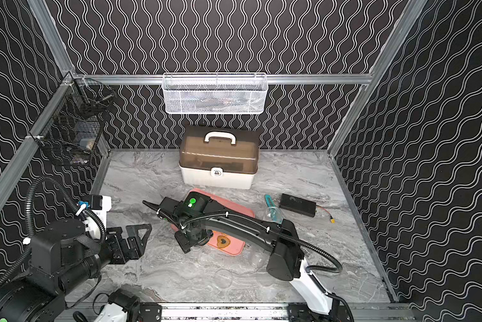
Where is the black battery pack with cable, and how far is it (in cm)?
(304, 206), 100.2 cm
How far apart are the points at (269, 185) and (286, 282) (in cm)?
59.5
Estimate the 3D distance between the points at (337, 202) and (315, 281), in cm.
55.1
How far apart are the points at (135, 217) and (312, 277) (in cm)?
69.3
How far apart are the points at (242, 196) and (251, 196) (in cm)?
4.2
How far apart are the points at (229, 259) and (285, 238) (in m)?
0.371
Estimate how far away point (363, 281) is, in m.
0.827
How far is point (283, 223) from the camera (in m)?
0.534
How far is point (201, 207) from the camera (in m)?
0.578
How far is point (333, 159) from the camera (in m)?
1.265
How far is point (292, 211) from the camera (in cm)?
99.6
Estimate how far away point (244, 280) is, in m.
0.831
